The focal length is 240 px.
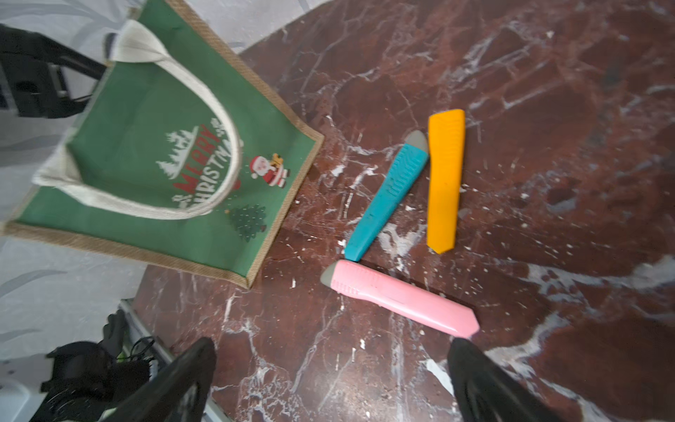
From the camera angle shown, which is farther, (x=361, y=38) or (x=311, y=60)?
(x=311, y=60)

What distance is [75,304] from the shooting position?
0.59 metres

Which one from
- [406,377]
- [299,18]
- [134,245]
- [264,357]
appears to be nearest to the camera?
[406,377]

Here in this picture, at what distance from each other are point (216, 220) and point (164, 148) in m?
0.10

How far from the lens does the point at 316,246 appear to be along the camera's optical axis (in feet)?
1.04

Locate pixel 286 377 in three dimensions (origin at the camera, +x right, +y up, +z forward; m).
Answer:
(-0.052, -0.186, 0.286)

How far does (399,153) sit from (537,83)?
0.14m

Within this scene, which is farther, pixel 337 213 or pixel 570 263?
pixel 337 213

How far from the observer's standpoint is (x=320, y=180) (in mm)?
351

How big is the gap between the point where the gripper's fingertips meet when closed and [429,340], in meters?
0.16

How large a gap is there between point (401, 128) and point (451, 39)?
12.0 centimetres

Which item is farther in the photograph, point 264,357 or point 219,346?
point 219,346

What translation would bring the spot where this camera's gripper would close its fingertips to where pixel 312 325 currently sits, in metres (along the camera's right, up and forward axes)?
(-0.021, -0.076, 0.191)

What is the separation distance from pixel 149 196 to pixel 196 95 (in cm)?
11.5

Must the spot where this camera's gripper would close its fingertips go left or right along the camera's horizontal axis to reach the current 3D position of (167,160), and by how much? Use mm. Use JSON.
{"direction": "left", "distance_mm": 176}

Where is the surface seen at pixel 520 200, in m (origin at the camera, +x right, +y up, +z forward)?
(0.167, 0.010, 0.207)

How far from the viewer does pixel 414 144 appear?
26.6 cm

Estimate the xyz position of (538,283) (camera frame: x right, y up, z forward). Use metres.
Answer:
(0.162, -0.052, 0.184)

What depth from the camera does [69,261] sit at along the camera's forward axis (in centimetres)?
57.2

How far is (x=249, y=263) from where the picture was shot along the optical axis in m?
0.37

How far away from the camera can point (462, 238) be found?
0.733 ft

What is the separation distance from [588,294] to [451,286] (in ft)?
0.29

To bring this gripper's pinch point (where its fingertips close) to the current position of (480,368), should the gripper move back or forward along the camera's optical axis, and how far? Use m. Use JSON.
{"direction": "back", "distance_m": 0.019}

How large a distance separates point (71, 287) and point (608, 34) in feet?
3.28

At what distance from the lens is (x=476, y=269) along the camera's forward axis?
0.21 meters

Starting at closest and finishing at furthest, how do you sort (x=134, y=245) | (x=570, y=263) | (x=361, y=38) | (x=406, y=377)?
(x=570, y=263) → (x=406, y=377) → (x=134, y=245) → (x=361, y=38)

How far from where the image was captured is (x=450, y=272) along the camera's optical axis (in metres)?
0.22
